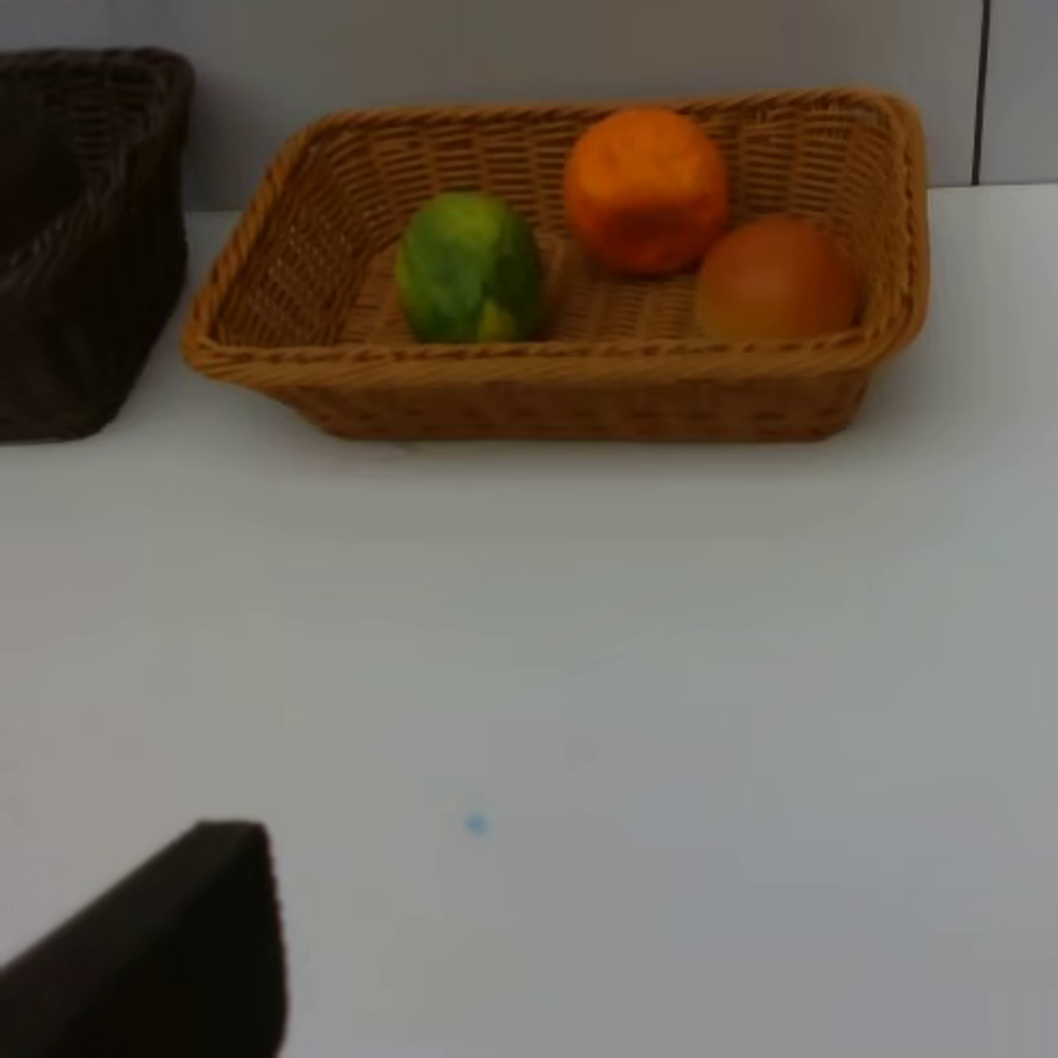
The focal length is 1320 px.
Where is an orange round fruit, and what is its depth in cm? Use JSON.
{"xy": [644, 181], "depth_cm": 56.7}
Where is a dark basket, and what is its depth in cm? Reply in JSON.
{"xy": [91, 292], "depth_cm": 53.8}
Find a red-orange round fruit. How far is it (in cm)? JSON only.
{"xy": [776, 281], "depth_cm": 52.9}
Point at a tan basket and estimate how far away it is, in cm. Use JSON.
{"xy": [296, 318], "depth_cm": 57.8}
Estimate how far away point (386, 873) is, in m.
0.42
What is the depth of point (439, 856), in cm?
42.6
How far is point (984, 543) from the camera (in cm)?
49.9
